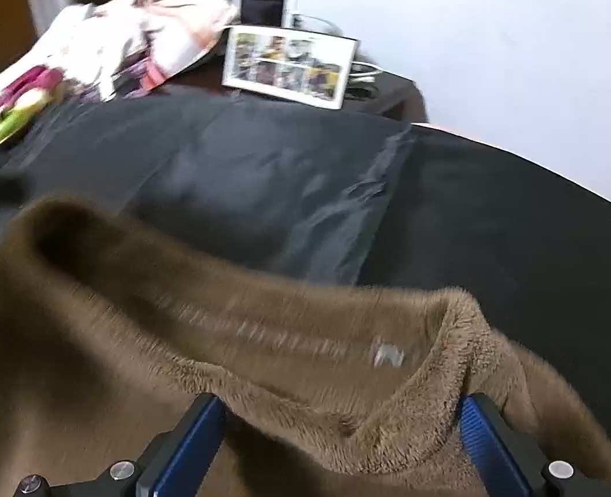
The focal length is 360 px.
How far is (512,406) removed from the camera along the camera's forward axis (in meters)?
0.098

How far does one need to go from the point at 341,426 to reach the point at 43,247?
0.175m

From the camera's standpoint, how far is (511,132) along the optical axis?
667mm

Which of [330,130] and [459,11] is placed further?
[459,11]

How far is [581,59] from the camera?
45.7 cm

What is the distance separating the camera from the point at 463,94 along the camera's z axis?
0.695 metres

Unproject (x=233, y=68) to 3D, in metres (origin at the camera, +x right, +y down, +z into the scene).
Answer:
(-0.164, -0.396, 0.700)

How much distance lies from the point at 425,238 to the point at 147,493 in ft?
0.571

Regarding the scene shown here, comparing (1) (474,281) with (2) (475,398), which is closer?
(2) (475,398)

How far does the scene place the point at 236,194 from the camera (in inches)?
8.28

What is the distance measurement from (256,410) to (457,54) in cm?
79.4

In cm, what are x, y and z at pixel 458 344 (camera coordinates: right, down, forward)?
(5.1, 3.1, 10.8)

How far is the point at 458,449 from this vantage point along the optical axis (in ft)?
0.313

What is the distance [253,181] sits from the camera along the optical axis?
0.218m

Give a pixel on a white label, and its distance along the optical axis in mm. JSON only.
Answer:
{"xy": [387, 355], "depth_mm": 124}

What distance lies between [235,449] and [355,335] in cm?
6.2

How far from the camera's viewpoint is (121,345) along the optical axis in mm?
127

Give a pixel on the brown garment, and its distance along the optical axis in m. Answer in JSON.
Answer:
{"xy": [234, 333], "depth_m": 0.141}

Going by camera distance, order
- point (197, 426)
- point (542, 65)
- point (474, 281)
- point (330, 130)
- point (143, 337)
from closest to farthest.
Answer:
point (197, 426) < point (143, 337) < point (474, 281) < point (330, 130) < point (542, 65)
